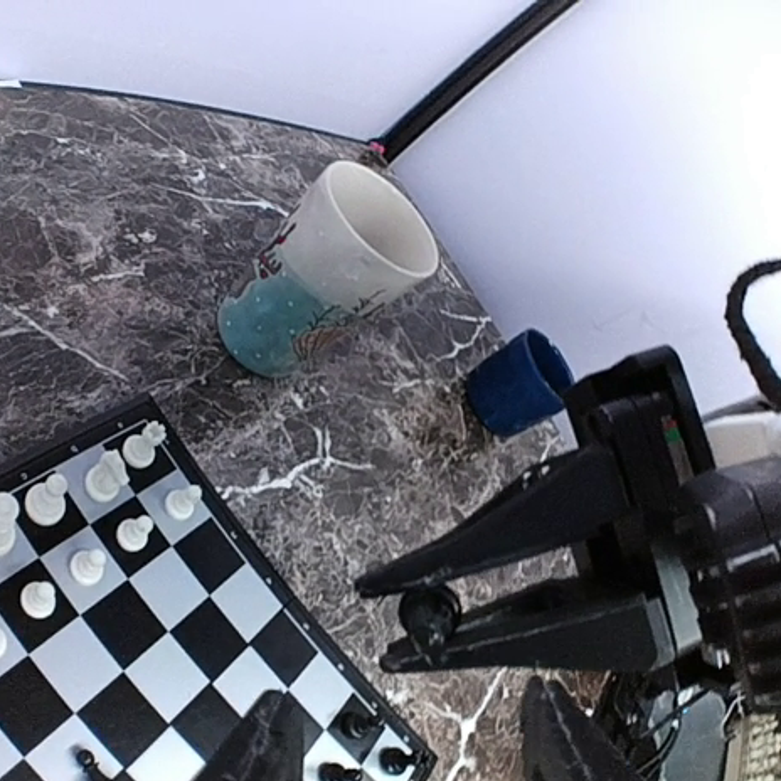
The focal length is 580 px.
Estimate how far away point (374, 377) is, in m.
0.49
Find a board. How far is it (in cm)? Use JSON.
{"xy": [150, 660], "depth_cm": 23.2}
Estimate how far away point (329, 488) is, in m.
0.40
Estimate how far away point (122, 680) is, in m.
0.22
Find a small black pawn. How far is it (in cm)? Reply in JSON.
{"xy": [334, 775], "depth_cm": 25.7}
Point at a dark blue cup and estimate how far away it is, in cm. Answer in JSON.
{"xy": [517, 387], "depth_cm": 55.1}
